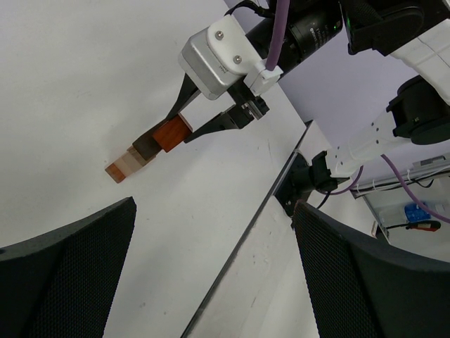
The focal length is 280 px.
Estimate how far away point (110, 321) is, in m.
0.37
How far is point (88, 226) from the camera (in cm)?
10.0
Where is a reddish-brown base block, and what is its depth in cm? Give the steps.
Pixel: (114, 170)
Opposite edges: (108, 166), (122, 180)
Size in pixels = √((122 − 108)² + (180 − 166)²) = 20 px
Physical size ≈ 3.0 cm
Distance from the camera = focal length × physical size ÷ size in pixels = 280 × 3.0 ÷ 20 = 42.0 cm
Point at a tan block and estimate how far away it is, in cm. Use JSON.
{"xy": [131, 160], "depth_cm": 38.9}
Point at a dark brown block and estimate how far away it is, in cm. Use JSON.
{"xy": [146, 148], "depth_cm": 35.5}
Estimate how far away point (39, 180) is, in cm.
36.1
